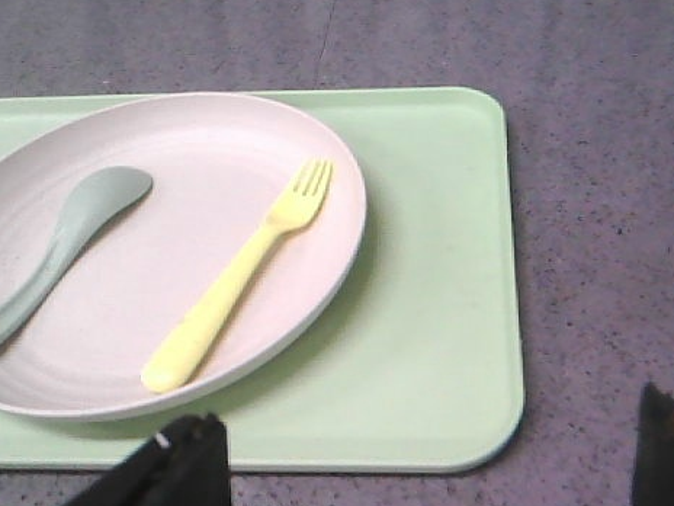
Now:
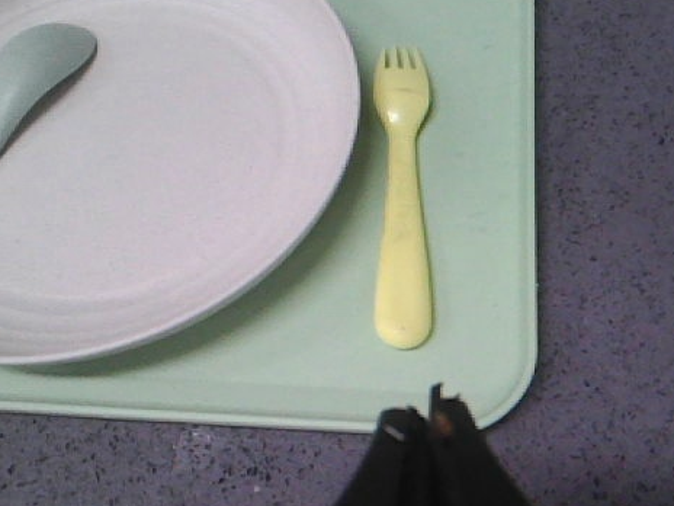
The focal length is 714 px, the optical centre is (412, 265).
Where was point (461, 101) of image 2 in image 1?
[451, 210]
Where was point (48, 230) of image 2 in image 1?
[106, 324]
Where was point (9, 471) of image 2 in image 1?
out of view
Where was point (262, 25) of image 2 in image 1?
[285, 162]
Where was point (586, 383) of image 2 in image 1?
[570, 424]
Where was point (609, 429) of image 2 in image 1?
[594, 462]
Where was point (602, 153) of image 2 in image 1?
[571, 243]
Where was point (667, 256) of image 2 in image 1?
[633, 319]
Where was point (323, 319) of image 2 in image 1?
[339, 382]
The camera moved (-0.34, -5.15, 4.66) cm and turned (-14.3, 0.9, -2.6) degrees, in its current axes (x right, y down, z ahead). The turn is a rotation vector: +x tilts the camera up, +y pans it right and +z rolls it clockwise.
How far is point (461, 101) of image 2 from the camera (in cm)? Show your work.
In image 1: (451, 210)
Lens distortion: small
Without the rotation = (451, 210) rotated by (14.3, -0.9, 2.6) degrees = (448, 25)
Disparity in y = 25 - 101 = -76 px
Pixels from centre = 25 - 265 = -240 px
Depth = (focal length · move down - pixels from centre · move ahead) / disparity = (714 · (-5.15) - (-240) · 4.66) / (-76) = (-3677.1 - (-1118.4)) / (-76) = -2558.7 / (-76) = 33.7 cm
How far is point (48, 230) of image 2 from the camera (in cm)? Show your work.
In image 1: (106, 324)
Lens distortion: small
Without the rotation = (106, 324) rotated by (14.3, -0.9, 2.6) degrees = (90, 130)
Disparity in y = 130 - 230 = -100 px
Pixels from centre = 130 - 265 = -135 px
Depth = (focal length · move down - pixels from centre · move ahead) / disparity = (714 · (-5.15) - (-135) · 4.66) / (-100) = (-3677.1 - (-629.1)) / (-100) = -3048 / (-100) = 30.5 cm
